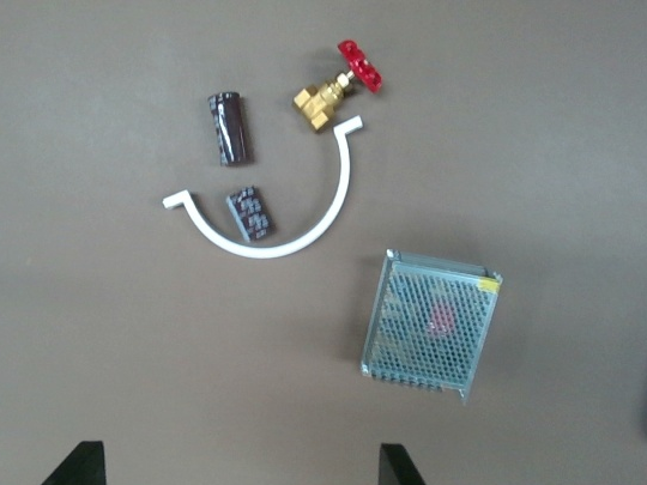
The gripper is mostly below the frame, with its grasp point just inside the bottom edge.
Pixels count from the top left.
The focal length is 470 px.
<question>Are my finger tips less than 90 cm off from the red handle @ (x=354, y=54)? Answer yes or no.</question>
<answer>yes</answer>
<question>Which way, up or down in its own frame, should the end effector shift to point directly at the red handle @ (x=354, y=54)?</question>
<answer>up</answer>
